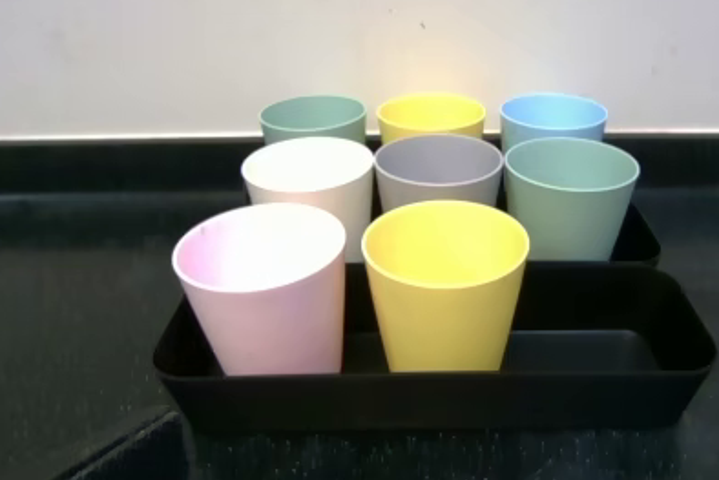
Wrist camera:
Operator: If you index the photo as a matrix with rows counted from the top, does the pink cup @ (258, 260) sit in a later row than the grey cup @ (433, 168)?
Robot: Yes
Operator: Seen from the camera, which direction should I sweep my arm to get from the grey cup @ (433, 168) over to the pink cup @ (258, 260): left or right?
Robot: Left
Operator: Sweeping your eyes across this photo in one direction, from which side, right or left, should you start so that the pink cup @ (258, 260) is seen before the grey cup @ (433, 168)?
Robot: Left
